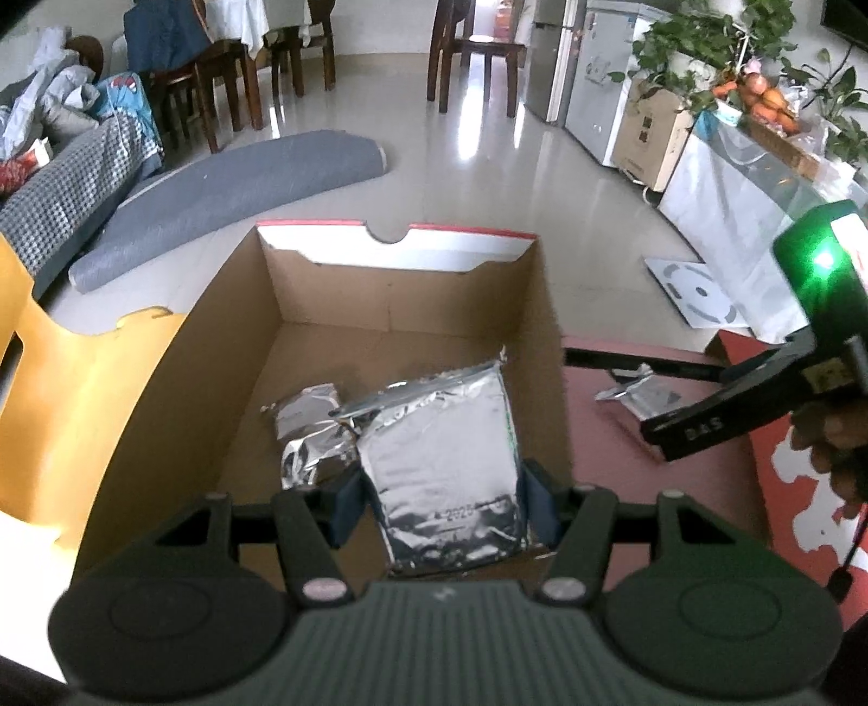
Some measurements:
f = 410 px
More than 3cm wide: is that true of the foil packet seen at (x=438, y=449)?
Yes.

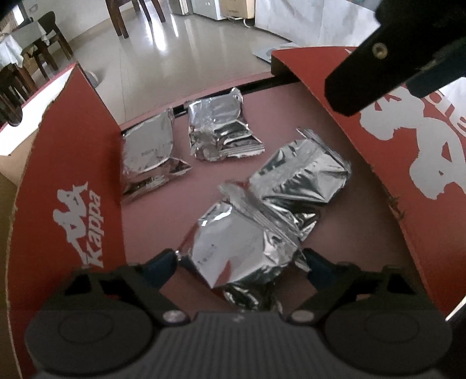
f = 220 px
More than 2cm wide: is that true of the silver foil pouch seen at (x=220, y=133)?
Yes.

